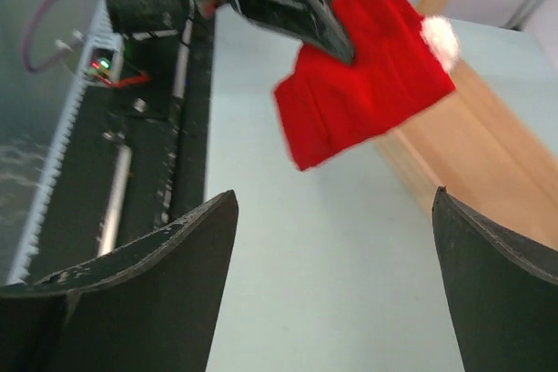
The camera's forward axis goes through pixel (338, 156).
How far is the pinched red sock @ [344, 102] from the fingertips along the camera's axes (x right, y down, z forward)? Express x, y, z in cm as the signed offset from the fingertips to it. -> [0.5, -4.8, 7.4]
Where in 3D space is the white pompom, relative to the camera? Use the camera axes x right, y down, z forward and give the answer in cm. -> [4.7, -5.7, 18.2]
